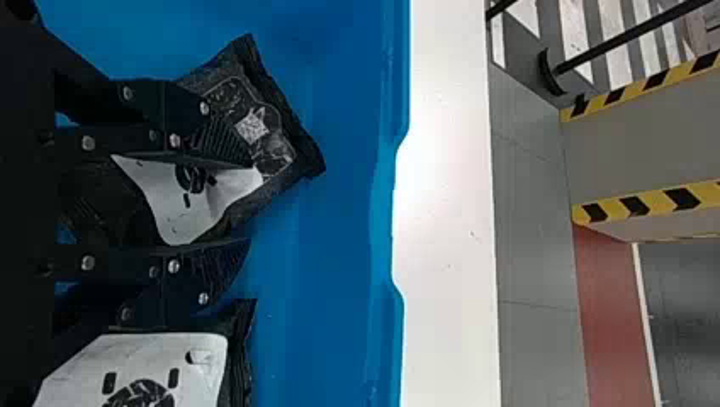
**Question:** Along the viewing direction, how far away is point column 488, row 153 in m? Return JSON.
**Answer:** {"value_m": 0.369}

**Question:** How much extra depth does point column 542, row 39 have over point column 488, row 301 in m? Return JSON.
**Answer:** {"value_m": 2.019}

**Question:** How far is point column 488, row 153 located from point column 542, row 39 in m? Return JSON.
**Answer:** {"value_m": 2.441}

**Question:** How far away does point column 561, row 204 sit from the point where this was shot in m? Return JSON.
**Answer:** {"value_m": 2.028}

